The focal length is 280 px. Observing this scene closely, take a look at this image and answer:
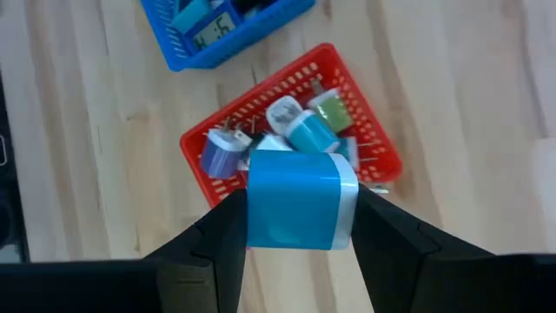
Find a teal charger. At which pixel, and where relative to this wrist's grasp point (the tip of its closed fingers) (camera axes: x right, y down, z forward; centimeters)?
(299, 202), offset (-0.3, -0.3, -1.2)

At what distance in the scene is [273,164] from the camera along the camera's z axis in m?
0.102

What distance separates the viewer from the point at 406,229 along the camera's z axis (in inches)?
2.75

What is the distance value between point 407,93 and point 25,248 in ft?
1.706

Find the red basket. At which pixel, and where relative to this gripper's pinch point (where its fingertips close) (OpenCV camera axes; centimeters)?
(381, 156), offset (7.0, -1.8, 10.9)

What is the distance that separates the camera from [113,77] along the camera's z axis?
0.339 meters

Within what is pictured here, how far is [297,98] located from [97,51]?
0.264 meters

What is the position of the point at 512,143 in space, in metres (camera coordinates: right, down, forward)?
(0.193, -0.011, 0.230)

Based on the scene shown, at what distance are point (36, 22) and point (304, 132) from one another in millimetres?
402

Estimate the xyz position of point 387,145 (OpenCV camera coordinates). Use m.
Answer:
(0.081, -0.008, 0.209)

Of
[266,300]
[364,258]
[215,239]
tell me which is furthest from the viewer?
[266,300]

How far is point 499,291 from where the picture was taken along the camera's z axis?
42 millimetres

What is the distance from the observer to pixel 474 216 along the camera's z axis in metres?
0.239

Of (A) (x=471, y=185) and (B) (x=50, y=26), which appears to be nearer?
(A) (x=471, y=185)

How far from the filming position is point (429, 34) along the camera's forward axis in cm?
24.4

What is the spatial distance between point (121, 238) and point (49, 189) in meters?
0.130

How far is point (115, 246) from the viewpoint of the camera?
0.347m

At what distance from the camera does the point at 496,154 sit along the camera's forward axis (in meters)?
0.234

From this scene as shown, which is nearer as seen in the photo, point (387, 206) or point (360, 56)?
point (387, 206)
